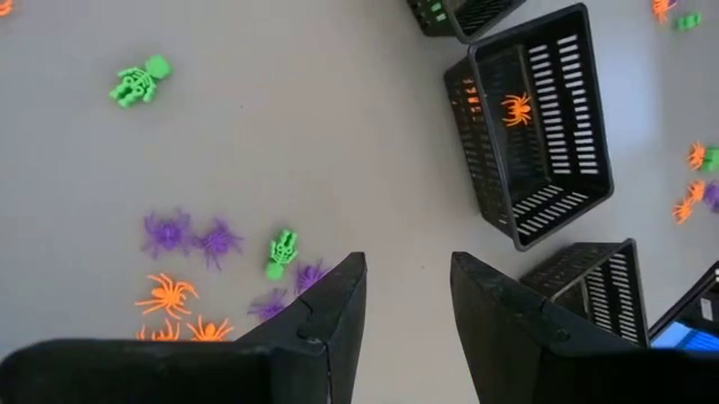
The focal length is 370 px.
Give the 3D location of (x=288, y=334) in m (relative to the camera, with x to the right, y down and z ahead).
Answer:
(-0.012, 0.021, 0.060)

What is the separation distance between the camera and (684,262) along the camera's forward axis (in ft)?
1.536

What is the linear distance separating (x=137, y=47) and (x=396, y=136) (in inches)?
6.83

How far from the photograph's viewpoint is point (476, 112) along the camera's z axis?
257 mm

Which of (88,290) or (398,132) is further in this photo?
(398,132)

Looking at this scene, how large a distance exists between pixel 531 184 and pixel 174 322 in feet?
1.028

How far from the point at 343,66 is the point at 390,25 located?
0.048m

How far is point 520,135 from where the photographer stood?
1.061 feet

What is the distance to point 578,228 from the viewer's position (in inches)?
14.70

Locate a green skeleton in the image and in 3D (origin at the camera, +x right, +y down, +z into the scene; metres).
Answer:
[281,251], at (-0.056, 0.032, 0.253)

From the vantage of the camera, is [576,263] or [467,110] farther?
[576,263]

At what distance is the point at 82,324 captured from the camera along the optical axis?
216mm

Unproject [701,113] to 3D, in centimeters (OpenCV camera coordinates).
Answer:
(40.0, -10.8, 42.5)

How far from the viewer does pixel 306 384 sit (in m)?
0.050

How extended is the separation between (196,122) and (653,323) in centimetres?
57.2

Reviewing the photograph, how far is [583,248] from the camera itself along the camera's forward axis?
13.70 inches

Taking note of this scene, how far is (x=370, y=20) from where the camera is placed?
25.4 cm

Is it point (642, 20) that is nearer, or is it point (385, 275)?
point (385, 275)
